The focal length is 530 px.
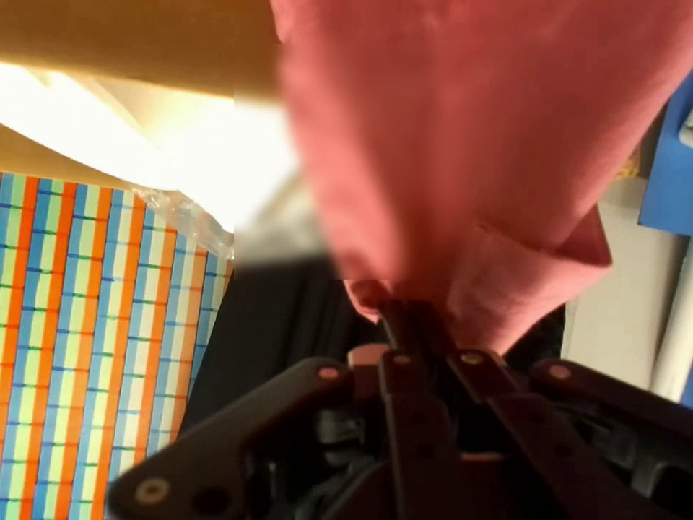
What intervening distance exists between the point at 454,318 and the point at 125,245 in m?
0.550

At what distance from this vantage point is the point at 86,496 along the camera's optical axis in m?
0.708

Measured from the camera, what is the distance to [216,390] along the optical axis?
0.577m

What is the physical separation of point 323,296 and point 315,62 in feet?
1.337

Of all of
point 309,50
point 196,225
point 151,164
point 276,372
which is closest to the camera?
point 309,50

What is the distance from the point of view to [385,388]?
0.112 m

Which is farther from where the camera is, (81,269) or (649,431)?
(81,269)

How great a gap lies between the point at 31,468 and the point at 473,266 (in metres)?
0.743

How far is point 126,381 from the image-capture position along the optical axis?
2.211 ft

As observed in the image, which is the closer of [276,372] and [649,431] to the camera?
[649,431]

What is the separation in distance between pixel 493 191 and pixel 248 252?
27.7cm

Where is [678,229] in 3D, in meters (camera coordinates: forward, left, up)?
(0.981, -0.585, 0.054)

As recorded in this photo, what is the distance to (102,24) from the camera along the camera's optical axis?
0.153 m

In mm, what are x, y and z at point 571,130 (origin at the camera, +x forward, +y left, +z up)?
(143, -59, 34)

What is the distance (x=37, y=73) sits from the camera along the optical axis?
0.535 ft

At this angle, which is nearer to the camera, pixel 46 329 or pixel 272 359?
pixel 272 359

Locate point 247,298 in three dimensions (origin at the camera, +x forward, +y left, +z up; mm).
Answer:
(565, 107, -42)

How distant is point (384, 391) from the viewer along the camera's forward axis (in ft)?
0.363

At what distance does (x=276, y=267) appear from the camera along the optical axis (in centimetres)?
55.4

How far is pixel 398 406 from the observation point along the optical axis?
0.332 feet

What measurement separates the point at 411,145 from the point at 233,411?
89mm

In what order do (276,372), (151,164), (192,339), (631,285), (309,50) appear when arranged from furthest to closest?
(631,285)
(192,339)
(276,372)
(151,164)
(309,50)

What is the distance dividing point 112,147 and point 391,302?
0.673 feet
